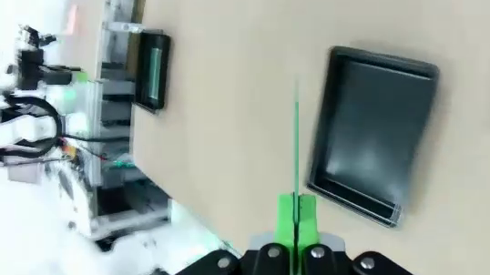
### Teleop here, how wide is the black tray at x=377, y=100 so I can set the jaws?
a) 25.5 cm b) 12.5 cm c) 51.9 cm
b) 12.5 cm

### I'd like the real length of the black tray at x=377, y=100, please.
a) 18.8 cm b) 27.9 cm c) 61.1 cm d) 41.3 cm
a) 18.8 cm

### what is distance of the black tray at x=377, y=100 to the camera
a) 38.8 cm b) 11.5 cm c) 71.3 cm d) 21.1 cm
a) 38.8 cm

